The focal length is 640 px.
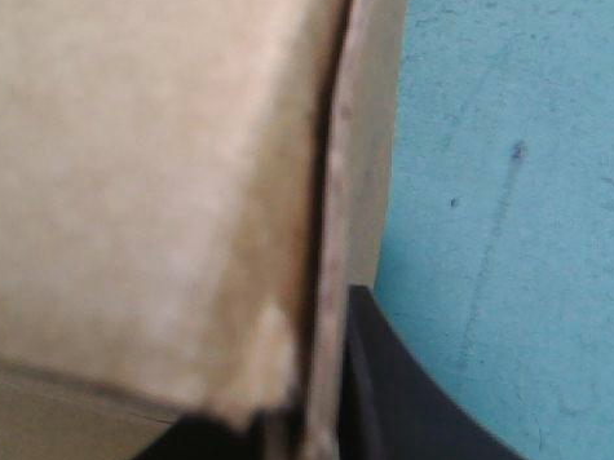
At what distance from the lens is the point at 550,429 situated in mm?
270

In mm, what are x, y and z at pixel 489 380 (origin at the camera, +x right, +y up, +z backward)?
(76, -63, -276)

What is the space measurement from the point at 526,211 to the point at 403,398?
0.221 metres

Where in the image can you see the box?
[93,146]

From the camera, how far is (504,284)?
11.10 inches

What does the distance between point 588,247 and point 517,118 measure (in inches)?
2.57

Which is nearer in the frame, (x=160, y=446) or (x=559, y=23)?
(x=160, y=446)

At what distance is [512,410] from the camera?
273 mm

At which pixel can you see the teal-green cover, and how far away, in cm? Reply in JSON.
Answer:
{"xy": [544, 146], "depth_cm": 28.9}

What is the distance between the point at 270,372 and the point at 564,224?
227mm

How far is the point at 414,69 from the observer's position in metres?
0.304

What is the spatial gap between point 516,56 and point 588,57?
32 millimetres

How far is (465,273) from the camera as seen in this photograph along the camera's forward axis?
0.934ft

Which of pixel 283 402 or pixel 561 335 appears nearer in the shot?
pixel 283 402

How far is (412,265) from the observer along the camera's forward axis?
288 mm

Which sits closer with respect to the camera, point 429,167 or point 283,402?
point 283,402

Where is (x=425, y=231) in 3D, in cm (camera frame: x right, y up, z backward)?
(5.4, -0.1, -29.0)

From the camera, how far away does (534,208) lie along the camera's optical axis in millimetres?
286

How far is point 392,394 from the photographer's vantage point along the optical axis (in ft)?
0.278
